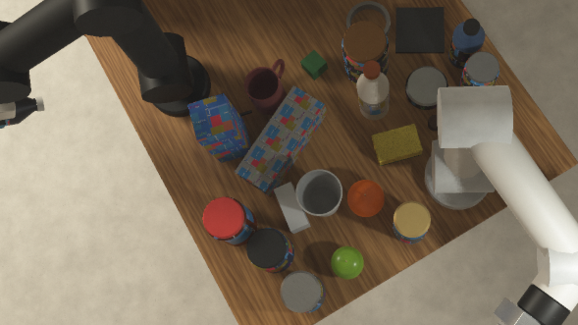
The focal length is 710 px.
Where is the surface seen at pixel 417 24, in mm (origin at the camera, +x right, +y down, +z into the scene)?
(268, -288, 1462)

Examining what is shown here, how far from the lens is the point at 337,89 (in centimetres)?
146.4

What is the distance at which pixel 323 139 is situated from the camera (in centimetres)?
144.6

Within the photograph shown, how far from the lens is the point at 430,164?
1.371m

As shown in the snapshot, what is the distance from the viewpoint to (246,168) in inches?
54.55

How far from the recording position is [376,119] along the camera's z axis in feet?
4.702

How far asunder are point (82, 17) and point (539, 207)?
74.3cm

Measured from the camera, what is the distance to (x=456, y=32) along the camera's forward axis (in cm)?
133.2

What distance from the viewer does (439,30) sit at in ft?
4.764

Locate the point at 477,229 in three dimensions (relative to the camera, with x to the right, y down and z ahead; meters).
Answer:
(0.563, 0.199, 2.113)

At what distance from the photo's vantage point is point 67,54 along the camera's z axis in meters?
2.418

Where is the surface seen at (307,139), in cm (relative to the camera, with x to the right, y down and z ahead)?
(3.8, -4.6, 143.4)

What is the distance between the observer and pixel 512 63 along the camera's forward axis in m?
2.202
